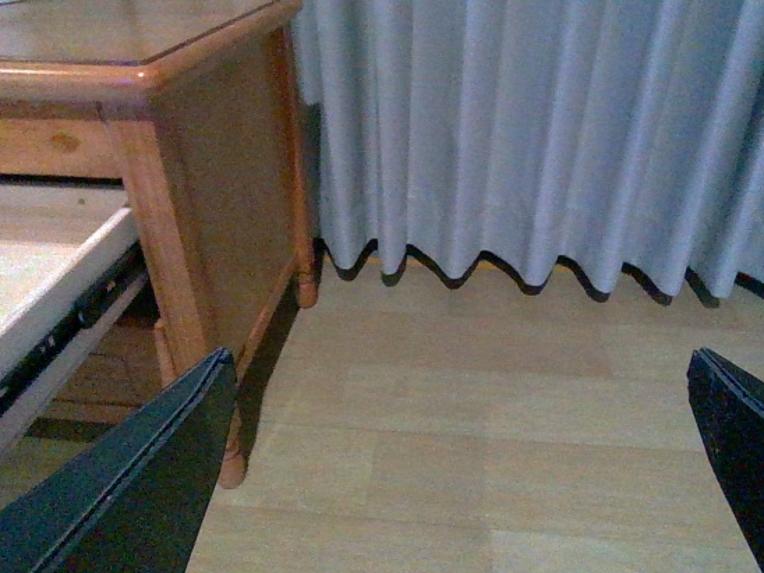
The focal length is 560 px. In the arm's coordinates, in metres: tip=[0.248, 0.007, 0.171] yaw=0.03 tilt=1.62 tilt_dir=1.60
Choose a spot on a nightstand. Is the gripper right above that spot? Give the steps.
Nightstand: pixel (176, 57)
Where the gripper would land: below the picture
Error right in the picture ≈ -0.193 m
Error up in the picture ≈ 0.371 m
Picture right, in the arm's axes = (cos(yaw), sin(yaw)) = (cos(0.03), sin(0.03)) = (1.000, 0.030)
Picture up, in the arm's axes = (-sin(yaw), cos(yaw)) = (-0.030, 1.000)
Move = error right × picture right + error up × picture up = -0.193 × (1.000, 0.030) + 0.371 × (-0.030, 1.000) = (-0.204, 0.365) m
New position = tip + move = (0.248, 0.007) + (-0.204, 0.365) = (0.044, 0.372) m
Length of the move = √((-0.204)² + 0.365²) = 0.418 m
Lined up (within 0.02 m)? 0.418 ≥ 0.02, so no
